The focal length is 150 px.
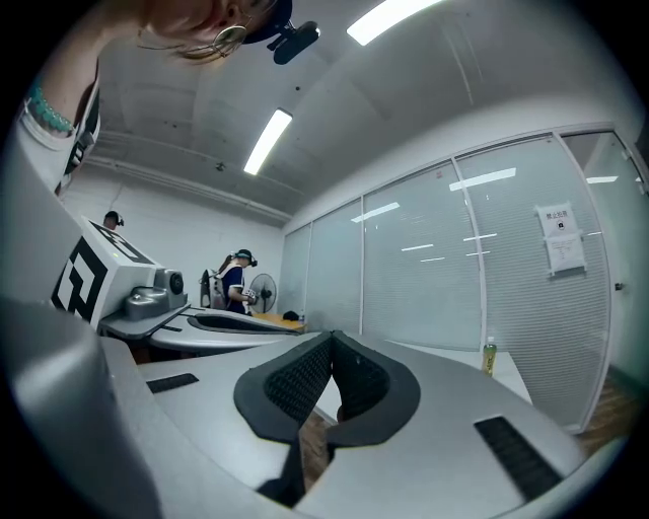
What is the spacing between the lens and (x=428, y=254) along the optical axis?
1.13 metres

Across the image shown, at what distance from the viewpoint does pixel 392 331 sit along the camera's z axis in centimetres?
121.7

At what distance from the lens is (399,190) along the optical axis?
143.6 centimetres

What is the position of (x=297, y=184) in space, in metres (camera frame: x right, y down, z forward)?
(-0.702, -1.672, 3.304)

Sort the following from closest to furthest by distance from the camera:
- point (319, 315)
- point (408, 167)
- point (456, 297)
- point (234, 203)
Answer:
point (456, 297) → point (408, 167) → point (319, 315) → point (234, 203)

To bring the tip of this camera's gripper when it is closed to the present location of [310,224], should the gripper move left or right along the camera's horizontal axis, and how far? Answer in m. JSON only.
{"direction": "left", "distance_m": 0.286}

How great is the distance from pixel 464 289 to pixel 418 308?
1.284 ft

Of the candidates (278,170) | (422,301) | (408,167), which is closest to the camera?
(422,301)

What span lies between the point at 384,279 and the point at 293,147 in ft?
8.82

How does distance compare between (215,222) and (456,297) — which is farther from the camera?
(215,222)

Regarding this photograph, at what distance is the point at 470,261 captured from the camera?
2.886 feet

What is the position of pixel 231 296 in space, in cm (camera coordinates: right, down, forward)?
(-85.9, 35.0, 121.4)

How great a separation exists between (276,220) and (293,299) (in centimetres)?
196.5

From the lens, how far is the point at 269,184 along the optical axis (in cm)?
306.5

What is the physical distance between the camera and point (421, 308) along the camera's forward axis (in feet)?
3.58

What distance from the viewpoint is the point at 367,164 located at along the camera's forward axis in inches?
72.04

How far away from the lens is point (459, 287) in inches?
35.71

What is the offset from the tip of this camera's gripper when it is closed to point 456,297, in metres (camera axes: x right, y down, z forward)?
(0.950, 0.242, 0.802)

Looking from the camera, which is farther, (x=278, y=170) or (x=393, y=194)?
(x=278, y=170)

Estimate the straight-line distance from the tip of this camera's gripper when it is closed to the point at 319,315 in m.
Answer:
1.97

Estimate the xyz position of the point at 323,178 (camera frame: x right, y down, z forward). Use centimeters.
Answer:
(-7.3, -141.1, 257.2)

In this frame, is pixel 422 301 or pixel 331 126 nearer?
pixel 422 301

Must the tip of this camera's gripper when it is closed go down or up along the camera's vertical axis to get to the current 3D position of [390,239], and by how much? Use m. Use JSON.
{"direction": "up", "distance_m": 0.225}

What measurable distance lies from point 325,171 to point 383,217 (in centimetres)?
171.5

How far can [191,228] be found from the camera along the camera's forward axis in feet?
7.78

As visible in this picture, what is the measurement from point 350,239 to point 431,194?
3.256 ft

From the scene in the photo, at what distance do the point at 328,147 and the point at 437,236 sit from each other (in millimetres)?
2363
